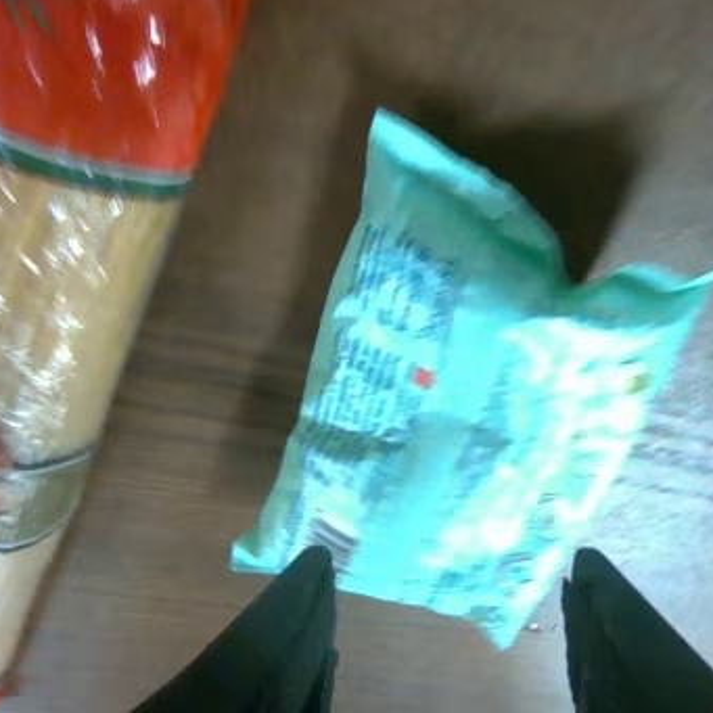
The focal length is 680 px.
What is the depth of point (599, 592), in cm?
7.9
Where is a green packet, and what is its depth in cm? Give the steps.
Pixel: (492, 369)
Opposite edges: (317, 343), (613, 479)
Apparent span = sqrt((613 - 317)**2 + (479 - 343)**2) = 326 px
Real span ~ 7.0 cm
Distance = focal length * real span / apparent span = 680 * 7.0 / 326 = 14.6 cm
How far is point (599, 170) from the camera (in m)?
0.16
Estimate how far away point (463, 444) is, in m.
0.14
